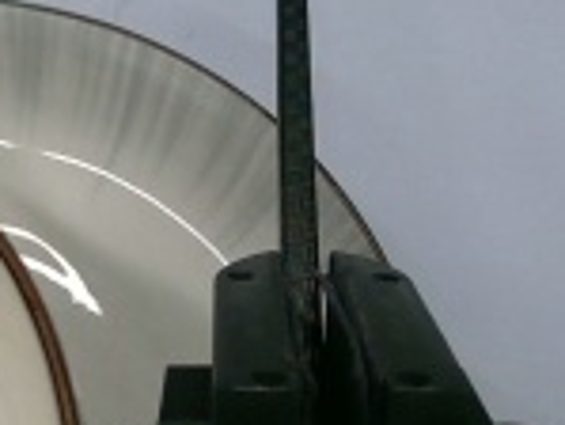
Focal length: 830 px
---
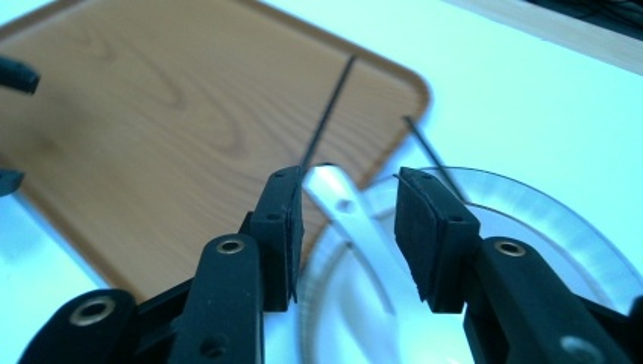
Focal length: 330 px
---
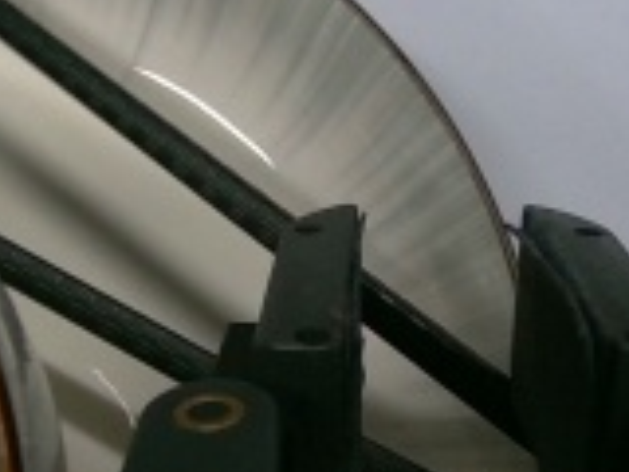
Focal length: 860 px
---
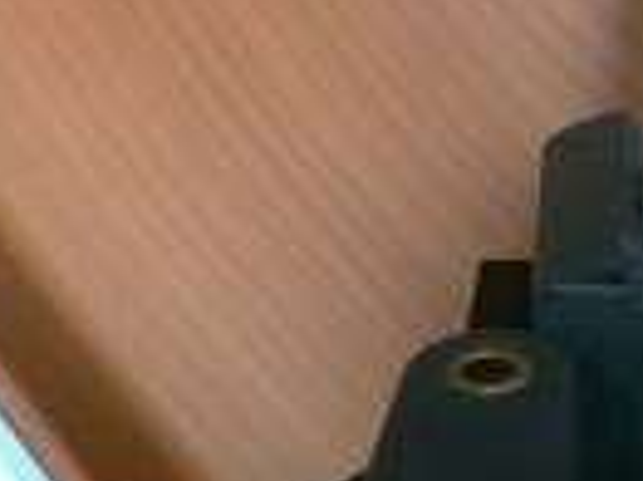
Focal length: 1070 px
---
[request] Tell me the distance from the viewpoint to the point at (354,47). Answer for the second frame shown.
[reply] 11.8 inches
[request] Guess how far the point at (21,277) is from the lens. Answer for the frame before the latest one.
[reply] 5.3 inches
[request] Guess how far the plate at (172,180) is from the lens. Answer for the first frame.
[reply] 6.5 inches
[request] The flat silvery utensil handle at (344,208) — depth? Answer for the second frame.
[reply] 5.3 inches
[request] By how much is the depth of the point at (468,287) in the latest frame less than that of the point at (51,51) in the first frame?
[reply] 2.1 inches
